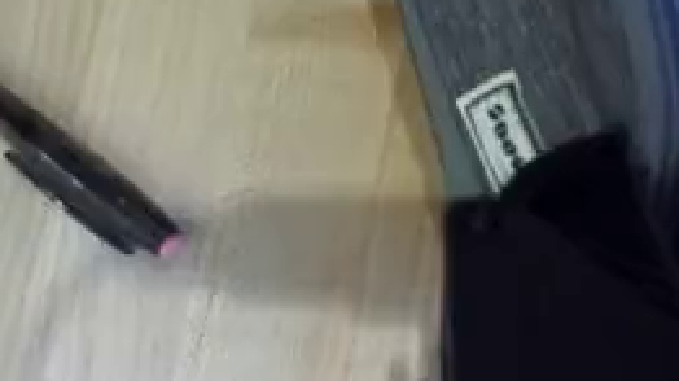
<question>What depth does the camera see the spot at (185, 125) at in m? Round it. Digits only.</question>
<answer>0.28</answer>
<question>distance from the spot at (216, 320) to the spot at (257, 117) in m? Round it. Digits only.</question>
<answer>0.06</answer>
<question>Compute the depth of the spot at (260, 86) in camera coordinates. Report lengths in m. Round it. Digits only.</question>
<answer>0.28</answer>
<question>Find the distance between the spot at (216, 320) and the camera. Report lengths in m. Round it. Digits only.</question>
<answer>0.27</answer>
